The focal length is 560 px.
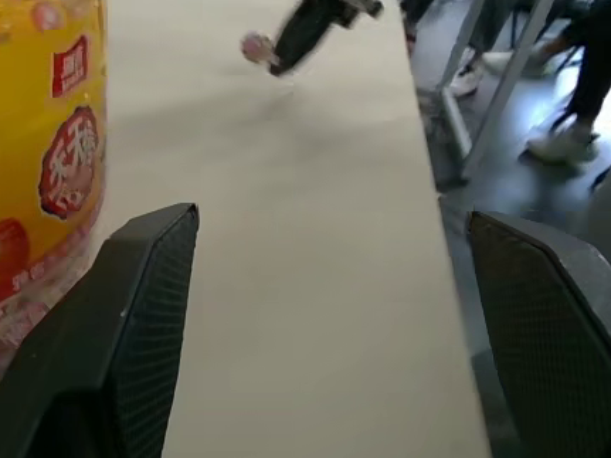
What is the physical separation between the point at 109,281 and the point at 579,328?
5.7cm

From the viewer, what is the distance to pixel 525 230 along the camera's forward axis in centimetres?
8.5

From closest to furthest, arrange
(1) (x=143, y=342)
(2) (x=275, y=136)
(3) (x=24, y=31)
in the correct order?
(1) (x=143, y=342) < (3) (x=24, y=31) < (2) (x=275, y=136)

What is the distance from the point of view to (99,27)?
130 millimetres

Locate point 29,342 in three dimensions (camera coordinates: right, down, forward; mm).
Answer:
(-31, 13, 64)

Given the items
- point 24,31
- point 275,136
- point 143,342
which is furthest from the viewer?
point 275,136

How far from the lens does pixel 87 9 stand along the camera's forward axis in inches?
4.73

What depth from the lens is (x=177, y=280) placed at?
0.092m

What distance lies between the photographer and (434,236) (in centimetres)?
37.2

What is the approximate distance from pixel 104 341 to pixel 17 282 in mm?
91

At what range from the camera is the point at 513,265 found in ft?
0.284

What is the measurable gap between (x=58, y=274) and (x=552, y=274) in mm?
125

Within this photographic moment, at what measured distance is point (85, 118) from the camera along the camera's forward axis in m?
0.134

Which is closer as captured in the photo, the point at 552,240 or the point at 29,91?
the point at 552,240

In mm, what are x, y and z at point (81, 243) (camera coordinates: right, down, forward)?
(-62, 4, 154)

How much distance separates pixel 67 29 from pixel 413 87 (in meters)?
0.468

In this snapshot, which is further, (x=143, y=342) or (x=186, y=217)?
(x=186, y=217)

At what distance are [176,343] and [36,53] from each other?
0.223 feet

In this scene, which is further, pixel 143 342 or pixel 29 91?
pixel 29 91

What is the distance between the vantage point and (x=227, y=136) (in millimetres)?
418

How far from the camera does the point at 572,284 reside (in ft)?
0.231

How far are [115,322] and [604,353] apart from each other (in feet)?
0.180

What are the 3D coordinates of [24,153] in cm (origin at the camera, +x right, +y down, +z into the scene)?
(-6.1, -1.6, 11.9)
